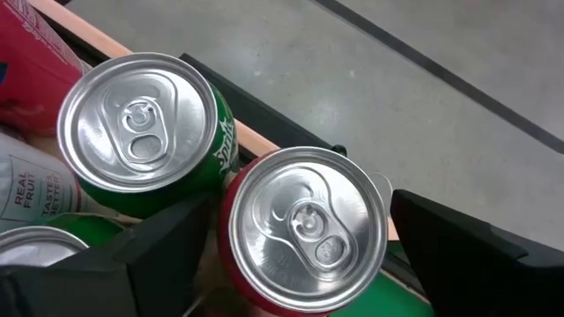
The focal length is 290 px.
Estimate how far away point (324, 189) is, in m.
0.096
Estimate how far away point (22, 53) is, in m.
0.163
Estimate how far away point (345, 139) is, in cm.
118.8
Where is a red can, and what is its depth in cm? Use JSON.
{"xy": [41, 67], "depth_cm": 17.8}
